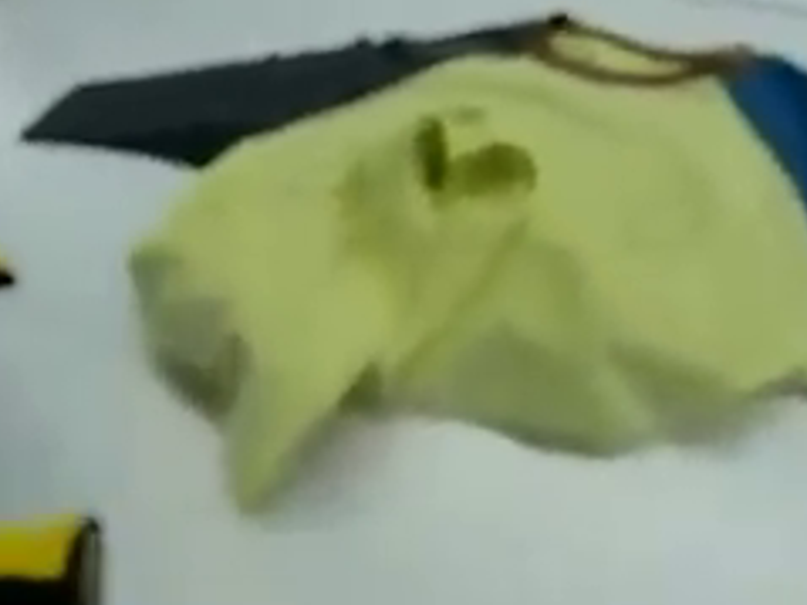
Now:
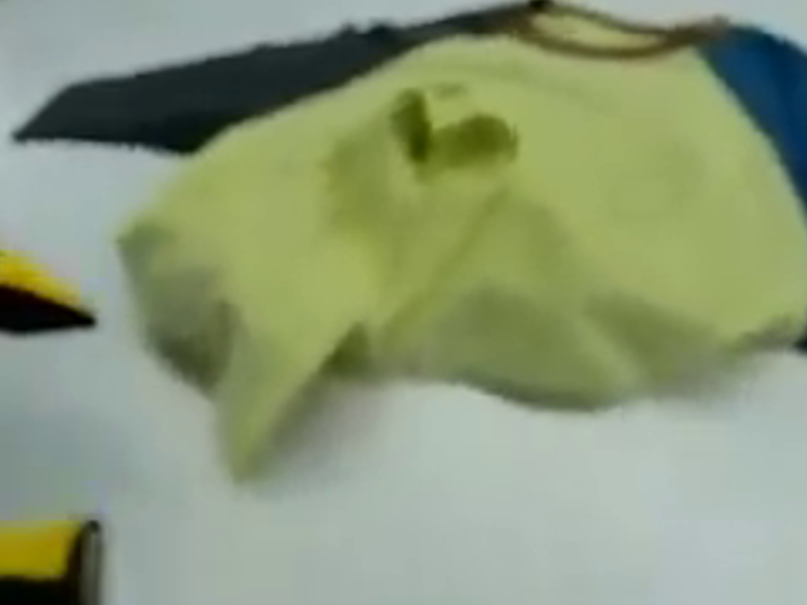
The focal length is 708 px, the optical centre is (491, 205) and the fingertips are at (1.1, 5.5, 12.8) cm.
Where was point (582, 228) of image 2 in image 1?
[602, 266]
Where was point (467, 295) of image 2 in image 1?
[484, 336]
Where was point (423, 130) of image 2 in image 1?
[441, 156]
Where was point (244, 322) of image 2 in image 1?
[256, 357]
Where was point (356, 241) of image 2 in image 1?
[371, 270]
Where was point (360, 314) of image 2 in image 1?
[375, 350]
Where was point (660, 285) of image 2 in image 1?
[679, 332]
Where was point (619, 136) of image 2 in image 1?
[640, 167]
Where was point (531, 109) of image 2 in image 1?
[551, 139]
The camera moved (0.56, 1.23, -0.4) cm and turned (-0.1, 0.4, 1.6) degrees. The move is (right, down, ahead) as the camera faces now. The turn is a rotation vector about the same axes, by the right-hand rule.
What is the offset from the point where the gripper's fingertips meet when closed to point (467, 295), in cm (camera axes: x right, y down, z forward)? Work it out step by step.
Same point in image 1: (484, 336)
Lens distortion: small
Without the rotation = (484, 336) rotated by (0.1, -0.4, -1.6) degrees = (483, 335)
Disparity in y = 335 - 295 = 40 px
Pixels from centre = 335 - 205 = 130 px
Depth = (focal length · move down - pixels from centre · move ahead) / disparity = (708 · 1.23 - 130 · (-0.4)) / 40 = (870.84 - (-52)) / 40 = 922.84 / 40 = 23.1 cm
Right of the camera = (x - centre x) · depth / focal length = (467 - 491) · 23.1 / 708 = -0.8 cm
Down from the camera = (y - centre y) · depth / focal length = (295 - 205) · 23.1 / 708 = 2.9 cm
From the fingertips = (right, down, depth) - fingertips = (-0.8, 2.9, 23.1) - (1.1, 5.5, 12.8) = (-1.9, -2.6, 10.3) cm
Between the fingers? no
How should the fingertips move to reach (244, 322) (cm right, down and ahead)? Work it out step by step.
Same point in image 1: (256, 357)
Lens distortion: small
Without the rotation = (256, 357) rotated by (0.1, -0.4, -1.6) degrees = (255, 363)
Disparity in y = 363 - 322 = 41 px
Pixels from centre = 363 - 205 = 158 px
Depth = (focal length · move down - pixels from centre · move ahead) / disparity = (708 · 1.23 - 158 · (-0.4)) / 41 = (870.84 - (-63.2)) / 41 = 934.04 / 41 = 22.8 cm
Right of the camera ≈ -8.4 cm
Down from the camera ≈ 4.0 cm
From the fingertips = (right, down, depth) - fingertips = (-8.4, 4.0, 22.8) - (1.1, 5.5, 12.8) = (-9.5, -1.5, 10.0) cm
Between the fingers? no
